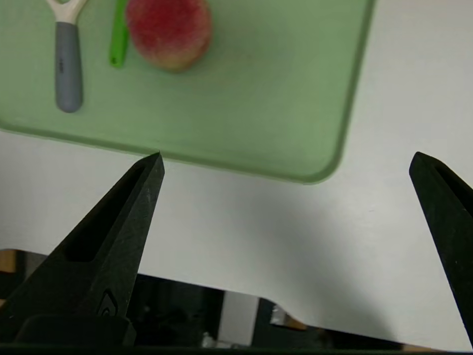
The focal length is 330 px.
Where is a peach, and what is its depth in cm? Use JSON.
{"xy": [167, 18], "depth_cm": 25.9}
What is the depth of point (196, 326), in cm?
38.7
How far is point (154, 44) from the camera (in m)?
0.267
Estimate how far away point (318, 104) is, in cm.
33.0
